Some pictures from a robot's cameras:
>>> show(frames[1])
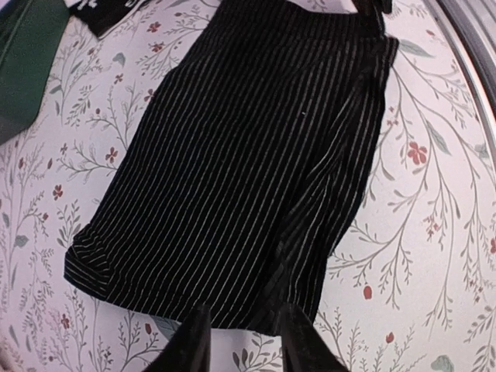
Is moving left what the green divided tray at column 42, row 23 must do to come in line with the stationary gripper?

No

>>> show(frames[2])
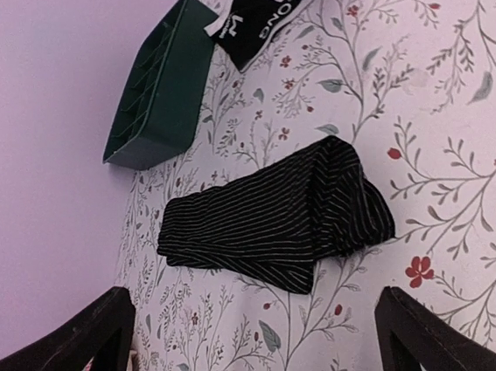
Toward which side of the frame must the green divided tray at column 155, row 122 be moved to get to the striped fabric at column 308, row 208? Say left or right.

Right

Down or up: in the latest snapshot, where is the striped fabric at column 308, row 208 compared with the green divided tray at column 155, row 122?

Down

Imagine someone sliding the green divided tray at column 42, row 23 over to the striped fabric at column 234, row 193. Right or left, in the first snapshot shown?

Right

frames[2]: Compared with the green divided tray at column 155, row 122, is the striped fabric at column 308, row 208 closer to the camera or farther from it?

Closer

